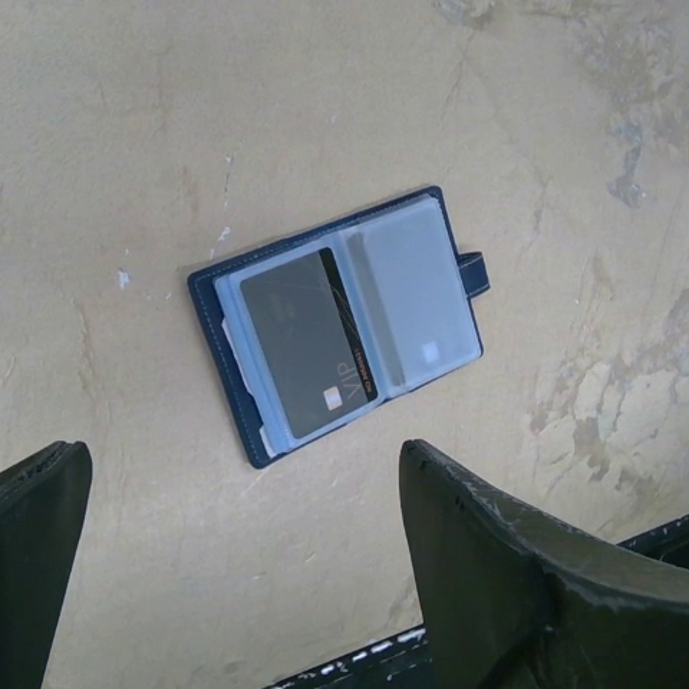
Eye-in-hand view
[request] Which side of the dark card @ <303, 346>, right or left as the camera sees it, would you poke so that it slides farther from the pale grey card @ <411, 294>?
[reply] Right
[request] Which direction, left or right, must x grow across the image so that the pale grey card @ <411, 294> gets a larger x than the dark card @ <303, 346>?
[reply] Right
